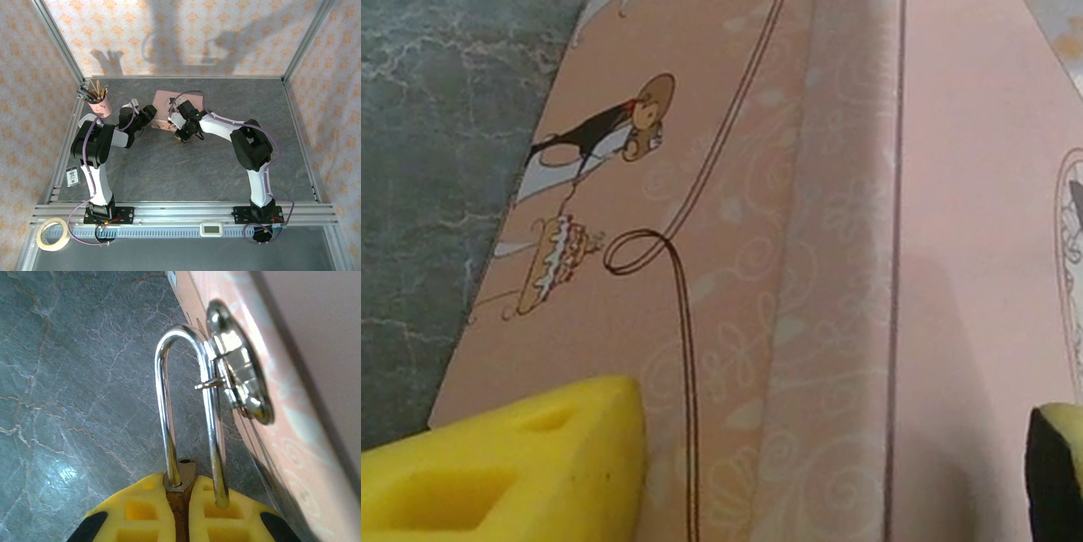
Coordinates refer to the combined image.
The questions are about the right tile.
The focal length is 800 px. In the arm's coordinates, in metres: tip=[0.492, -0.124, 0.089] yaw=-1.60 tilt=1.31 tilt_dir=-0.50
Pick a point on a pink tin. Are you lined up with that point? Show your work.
Pink tin: at (938, 195)
Going straight down, the gripper lands at: (836, 450)
Offset right in the image ≈ 0.002 m
Offset up in the image ≈ 0.031 m
Image right, in the arm's axes = (cos(yaw), sin(yaw)) = (cos(-1.60), sin(-1.60)) = (-0.029, -1.000)
Image up, in the arm's axes = (-sin(yaw), cos(yaw)) = (1.000, -0.029)
Move = offset right · image right + offset up · image up = 0.002 · (-0.029, -1.000) + 0.031 · (1.000, -0.029) = (0.031, -0.003) m
New position = tip + move = (0.492, -0.124) + (0.031, -0.003) = (0.523, -0.127) m
Distance to move = √(0.031² + (-0.003)²) = 0.031 m
Lined up (within 0.02 m)? 0.031 ≥ 0.02, so no
